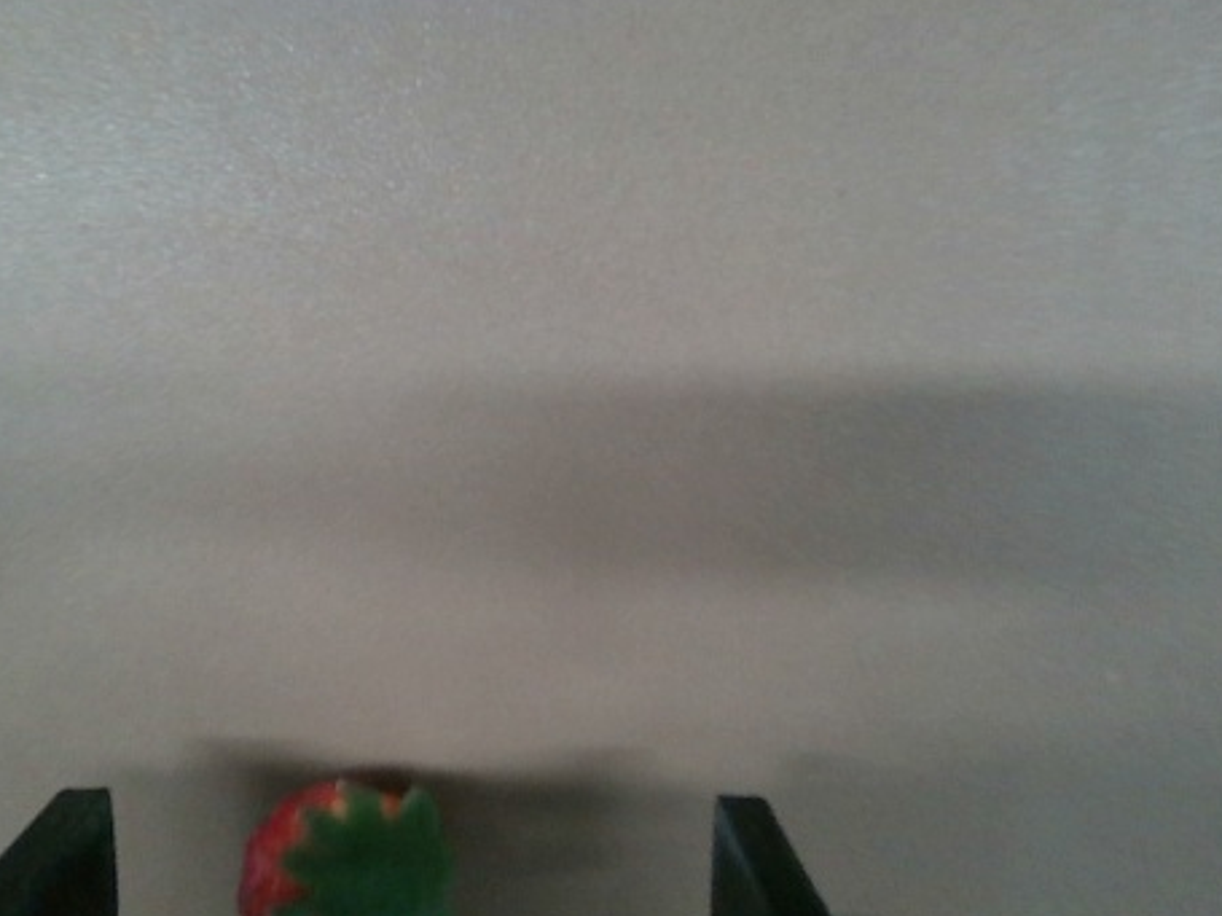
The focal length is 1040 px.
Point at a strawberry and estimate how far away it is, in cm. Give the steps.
Pixel: (345, 868)
Endpoints: (240, 889), (449, 889)
Apparent size = 449 - 240 = 209 px
Actual size ≈ 3.2 cm
Distance from the camera = focal length * actual size / apparent size = 1040 * 3.2 / 209 = 15.9 cm
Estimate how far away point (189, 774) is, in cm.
17.3
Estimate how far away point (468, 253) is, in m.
0.158
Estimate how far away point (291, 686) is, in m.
0.170
